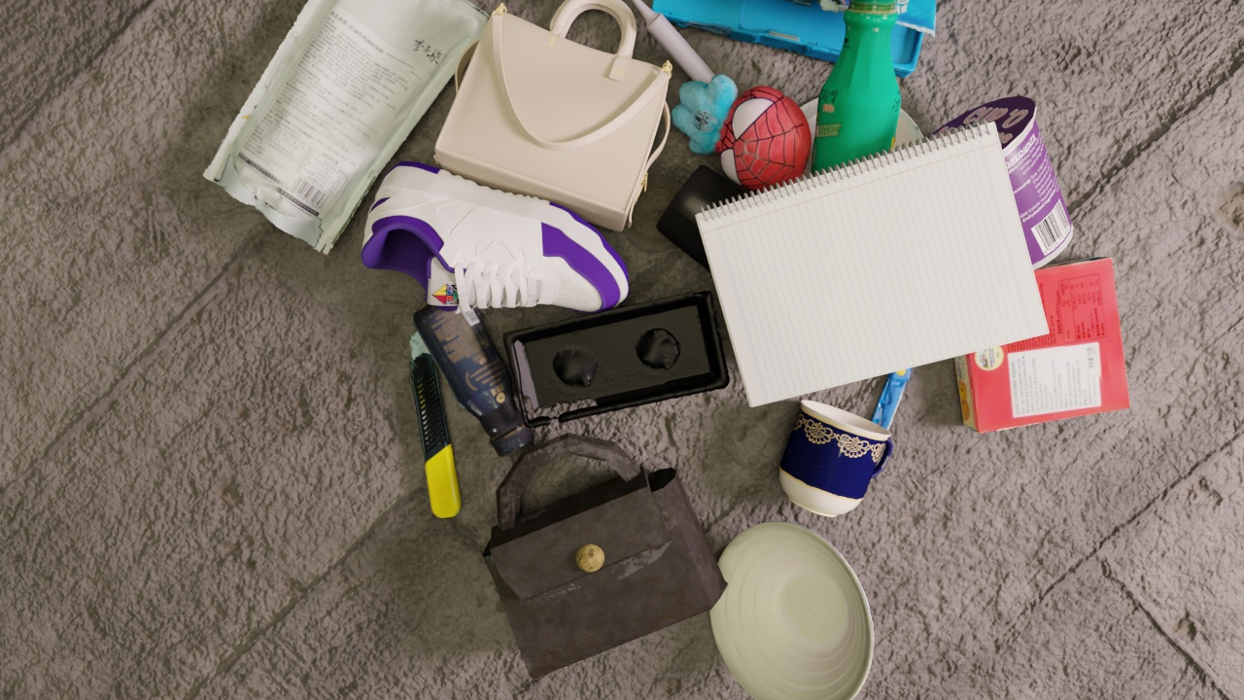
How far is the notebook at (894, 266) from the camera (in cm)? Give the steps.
Endpoints: (718, 304), (1021, 221)
Real size ≈ 25.9 cm
Apparent size = √((1021 − 718)² + (304 − 221)²) = 314 px
Focal length ≈ 890 px
Depth = focal length × real size / apparent size = 890 × 25.9 / 314 = 73.4 cm
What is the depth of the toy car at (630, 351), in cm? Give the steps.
Endpoints: (512, 381), (721, 336)
Real size ≈ 19.8 cm
Apparent size = √((721 − 512)² + (381 − 336)²) = 214 px
Depth = focal length × real size / apparent size = 890 × 19.8 / 214 = 82.3 cm
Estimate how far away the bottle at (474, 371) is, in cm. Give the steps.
Endpoints: (429, 305), (515, 450)
Real size ≈ 15.9 cm
Apparent size = √((515 − 429)² + (450 − 305)²) = 169 px
Depth = focal length × real size / apparent size = 890 × 15.9 / 169 = 83.7 cm
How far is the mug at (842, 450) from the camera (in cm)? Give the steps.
Endpoints: (850, 412), (815, 513)
Real size ≈ 10.0 cm
Apparent size = √((850 − 815)² + (513 − 412)²) = 107 px
Depth = focal length × real size / apparent size = 890 × 10.0 / 107 = 83.2 cm
